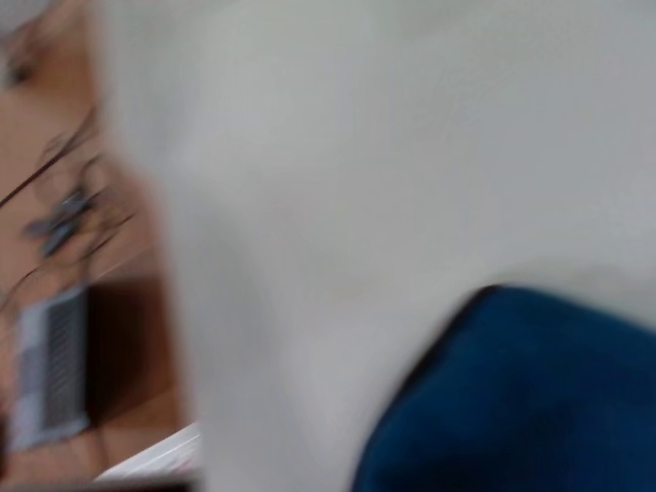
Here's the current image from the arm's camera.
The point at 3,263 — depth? Approximately 21 inches.
